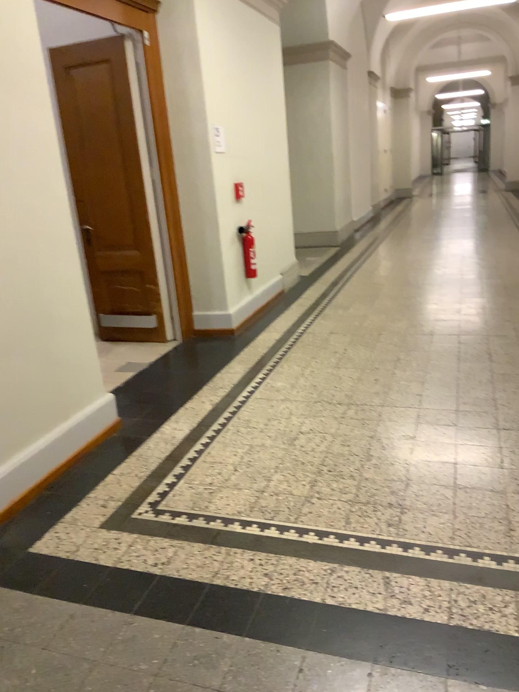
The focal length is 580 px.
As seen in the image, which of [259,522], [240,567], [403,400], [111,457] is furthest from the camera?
[403,400]

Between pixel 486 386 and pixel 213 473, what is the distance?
174 centimetres

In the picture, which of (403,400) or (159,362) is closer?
(403,400)

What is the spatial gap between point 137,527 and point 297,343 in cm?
240

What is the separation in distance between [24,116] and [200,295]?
2.46 metres

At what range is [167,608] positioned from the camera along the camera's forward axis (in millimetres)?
1921

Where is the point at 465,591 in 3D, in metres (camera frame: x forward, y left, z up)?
(1.88, -0.67, -0.83)

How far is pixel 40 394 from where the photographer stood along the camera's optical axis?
2.81 meters

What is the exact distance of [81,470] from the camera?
287 cm

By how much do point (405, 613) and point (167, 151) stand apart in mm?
3865

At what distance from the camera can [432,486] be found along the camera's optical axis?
2492 millimetres

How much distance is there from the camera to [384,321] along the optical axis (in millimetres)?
4852

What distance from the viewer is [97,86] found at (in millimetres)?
4410

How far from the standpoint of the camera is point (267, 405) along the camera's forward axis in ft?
11.3

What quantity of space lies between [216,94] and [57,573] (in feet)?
13.0

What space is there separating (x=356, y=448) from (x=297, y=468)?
0.34 metres

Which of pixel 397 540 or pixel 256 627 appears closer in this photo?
pixel 256 627

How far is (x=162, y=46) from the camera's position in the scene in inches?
173

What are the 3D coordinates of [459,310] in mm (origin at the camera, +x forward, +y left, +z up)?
(4957, -1732, 237)

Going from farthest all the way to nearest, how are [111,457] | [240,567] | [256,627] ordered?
1. [111,457]
2. [240,567]
3. [256,627]

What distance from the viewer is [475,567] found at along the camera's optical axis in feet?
6.49

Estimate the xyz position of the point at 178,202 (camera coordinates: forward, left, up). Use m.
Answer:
(4.75, 0.66, 1.12)

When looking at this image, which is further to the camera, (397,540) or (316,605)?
(397,540)
